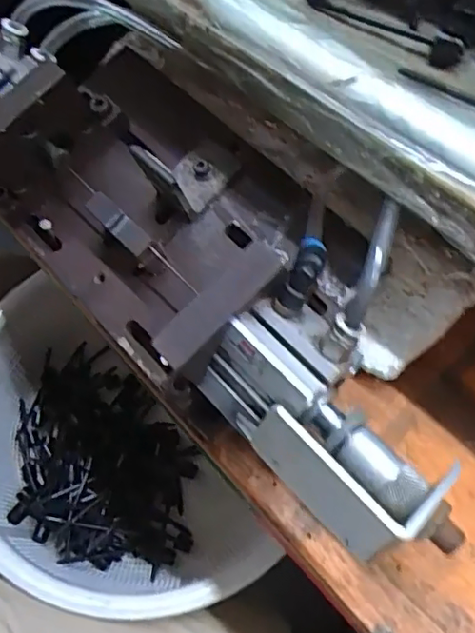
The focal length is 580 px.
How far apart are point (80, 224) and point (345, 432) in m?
0.217

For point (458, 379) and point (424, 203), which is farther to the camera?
point (458, 379)

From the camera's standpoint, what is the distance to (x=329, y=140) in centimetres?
28.9

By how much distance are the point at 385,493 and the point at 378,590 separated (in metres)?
0.078

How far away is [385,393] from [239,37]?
0.220 m

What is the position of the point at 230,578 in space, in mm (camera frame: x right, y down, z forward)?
(-5, 210, 470)

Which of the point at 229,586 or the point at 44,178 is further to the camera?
the point at 229,586

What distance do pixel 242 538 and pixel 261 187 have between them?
378 millimetres

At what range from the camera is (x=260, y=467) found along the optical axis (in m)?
0.335

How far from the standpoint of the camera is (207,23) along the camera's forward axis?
303 mm

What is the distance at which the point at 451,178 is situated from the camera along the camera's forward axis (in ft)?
0.837

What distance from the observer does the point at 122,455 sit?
58.8 cm

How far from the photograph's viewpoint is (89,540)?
0.550 m

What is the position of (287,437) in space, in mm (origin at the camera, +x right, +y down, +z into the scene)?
(23, 55, 265)

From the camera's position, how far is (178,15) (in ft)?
1.028

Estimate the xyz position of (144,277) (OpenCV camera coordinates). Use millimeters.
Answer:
(-58, -24, 360)

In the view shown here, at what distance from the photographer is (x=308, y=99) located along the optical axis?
0.282 m

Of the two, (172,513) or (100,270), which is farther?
(172,513)

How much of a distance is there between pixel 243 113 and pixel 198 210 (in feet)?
0.275

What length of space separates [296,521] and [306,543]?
13 mm

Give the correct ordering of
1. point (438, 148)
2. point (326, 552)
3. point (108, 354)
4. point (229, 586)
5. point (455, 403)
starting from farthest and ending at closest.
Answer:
1. point (108, 354)
2. point (229, 586)
3. point (455, 403)
4. point (326, 552)
5. point (438, 148)

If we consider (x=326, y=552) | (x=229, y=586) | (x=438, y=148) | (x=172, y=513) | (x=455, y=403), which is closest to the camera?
(x=438, y=148)

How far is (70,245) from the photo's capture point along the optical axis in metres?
0.376
